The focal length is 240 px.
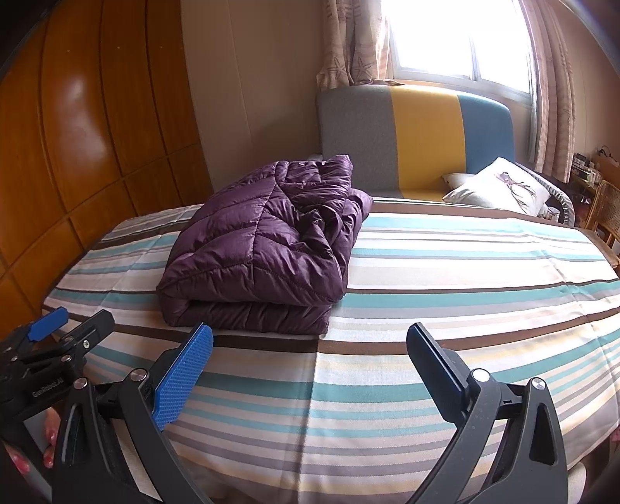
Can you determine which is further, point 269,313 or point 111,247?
point 111,247

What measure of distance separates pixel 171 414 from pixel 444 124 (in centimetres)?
129.9

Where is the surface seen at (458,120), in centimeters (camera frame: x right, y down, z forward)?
(72.9, -69.0, 86.0)

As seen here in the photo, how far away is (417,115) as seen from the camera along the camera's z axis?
0.902 m

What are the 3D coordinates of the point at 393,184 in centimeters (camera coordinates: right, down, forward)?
(39.4, -36.2, 106.1)

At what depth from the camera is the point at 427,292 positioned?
27.5 cm

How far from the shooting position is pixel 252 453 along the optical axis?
5.71 inches

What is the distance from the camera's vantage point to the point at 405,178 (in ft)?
3.410

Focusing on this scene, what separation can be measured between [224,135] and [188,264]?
5.034 ft

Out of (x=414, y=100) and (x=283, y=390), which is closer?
(x=283, y=390)

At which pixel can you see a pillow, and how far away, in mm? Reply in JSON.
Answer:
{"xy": [500, 186], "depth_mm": 626}

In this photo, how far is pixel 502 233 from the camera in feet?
1.152

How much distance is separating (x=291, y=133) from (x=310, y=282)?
1.398 meters

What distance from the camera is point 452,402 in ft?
0.202

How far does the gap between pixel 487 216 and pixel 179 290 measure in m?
0.570

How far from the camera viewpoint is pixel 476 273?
11.29 inches

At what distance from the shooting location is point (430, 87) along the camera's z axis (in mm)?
863

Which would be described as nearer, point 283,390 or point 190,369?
point 190,369
